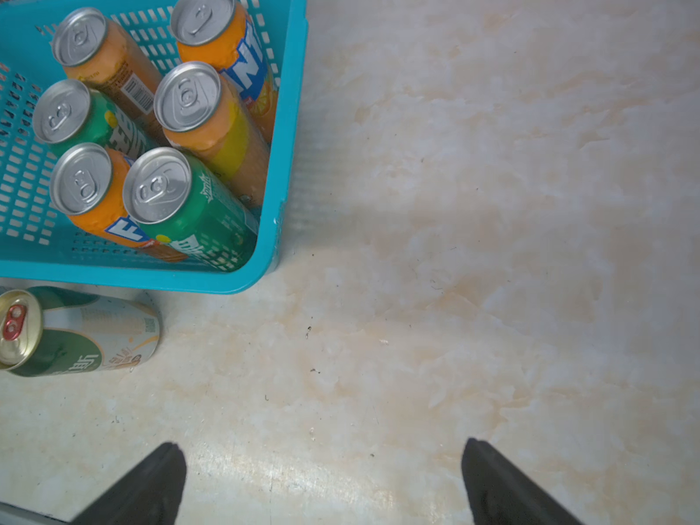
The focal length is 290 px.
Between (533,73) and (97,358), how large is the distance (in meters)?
0.460

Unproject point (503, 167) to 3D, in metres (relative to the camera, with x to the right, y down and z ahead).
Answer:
(0.138, -0.080, 0.288)

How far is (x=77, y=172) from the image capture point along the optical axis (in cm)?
20.4

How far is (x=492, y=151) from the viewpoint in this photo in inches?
11.51

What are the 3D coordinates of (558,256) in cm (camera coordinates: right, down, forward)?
(17.4, -0.4, 26.6)

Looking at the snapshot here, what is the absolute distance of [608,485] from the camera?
0.746 feet

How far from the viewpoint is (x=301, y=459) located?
25.2 centimetres

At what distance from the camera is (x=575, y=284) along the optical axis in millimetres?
260

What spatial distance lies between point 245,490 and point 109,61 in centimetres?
36.7

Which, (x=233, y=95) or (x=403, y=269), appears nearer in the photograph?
(x=233, y=95)

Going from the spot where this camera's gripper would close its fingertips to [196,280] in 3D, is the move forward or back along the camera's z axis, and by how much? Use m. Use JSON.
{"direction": "forward", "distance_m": 0.095}

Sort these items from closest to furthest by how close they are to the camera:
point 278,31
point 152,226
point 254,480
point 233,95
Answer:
point 152,226, point 233,95, point 254,480, point 278,31

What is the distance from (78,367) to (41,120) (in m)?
0.187

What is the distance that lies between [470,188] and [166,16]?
33.0cm

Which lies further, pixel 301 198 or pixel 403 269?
pixel 301 198

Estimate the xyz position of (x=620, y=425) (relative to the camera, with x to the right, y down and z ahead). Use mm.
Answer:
(202, 115, 235)

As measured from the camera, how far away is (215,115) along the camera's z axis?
0.203 meters

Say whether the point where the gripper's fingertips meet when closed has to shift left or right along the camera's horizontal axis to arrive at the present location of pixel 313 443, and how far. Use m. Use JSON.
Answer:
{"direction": "left", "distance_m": 0.025}

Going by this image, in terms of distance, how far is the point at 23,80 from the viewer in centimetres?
29.6

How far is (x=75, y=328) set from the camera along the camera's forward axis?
202 mm

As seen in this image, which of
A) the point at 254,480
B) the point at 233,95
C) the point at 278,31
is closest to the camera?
the point at 233,95

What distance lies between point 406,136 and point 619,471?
0.307 metres

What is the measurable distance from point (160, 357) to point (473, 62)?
0.422 meters

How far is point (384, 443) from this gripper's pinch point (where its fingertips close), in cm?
18.3

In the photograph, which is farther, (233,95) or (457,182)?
(457,182)

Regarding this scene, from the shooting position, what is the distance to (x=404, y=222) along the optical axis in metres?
0.287

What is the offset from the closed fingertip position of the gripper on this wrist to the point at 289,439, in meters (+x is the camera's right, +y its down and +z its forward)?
(-0.048, 0.095, 0.164)
